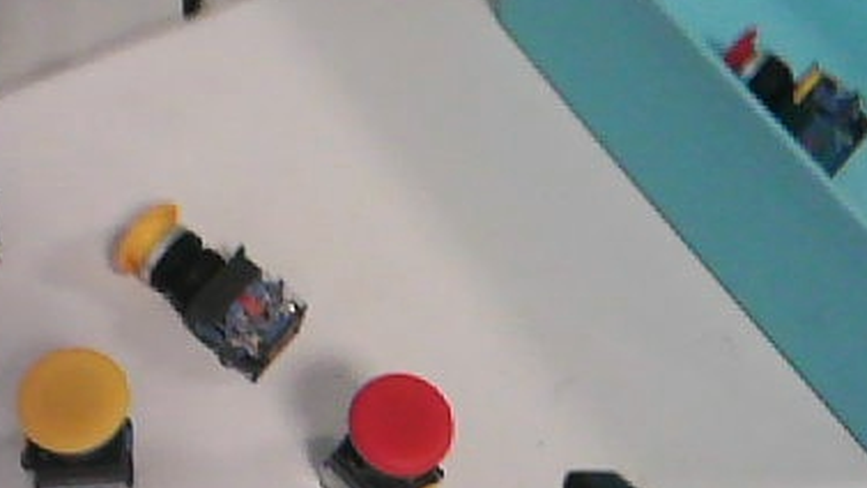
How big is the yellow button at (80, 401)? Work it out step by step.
Actual span ≈ 3.7 cm
Edge pixels: (17, 401), (129, 401)
Span in the image = 129 − 17 = 112 px
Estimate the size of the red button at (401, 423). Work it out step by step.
Actual span ≈ 3.6 cm
Edge pixels: (401, 374), (401, 475)
Span in the image = 475 − 374 = 101 px
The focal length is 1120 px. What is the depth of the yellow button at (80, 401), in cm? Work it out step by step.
Distance from the camera = focal length × actual span ÷ span in the image = 1120 × 3.7 ÷ 112 = 37.0 cm
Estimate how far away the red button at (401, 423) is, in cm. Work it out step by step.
Distance from the camera = focal length × actual span ÷ span in the image = 1120 × 3.6 ÷ 101 = 39.9 cm
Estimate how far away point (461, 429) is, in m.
0.481
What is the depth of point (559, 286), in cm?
52.1
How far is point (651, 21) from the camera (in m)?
0.482
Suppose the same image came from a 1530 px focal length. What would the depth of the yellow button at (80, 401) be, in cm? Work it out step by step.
Distance from the camera = focal length × actual span ÷ span in the image = 1530 × 3.7 ÷ 112 = 50.5 cm
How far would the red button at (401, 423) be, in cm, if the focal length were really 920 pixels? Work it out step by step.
Distance from the camera = focal length × actual span ÷ span in the image = 920 × 3.6 ÷ 101 = 32.8 cm
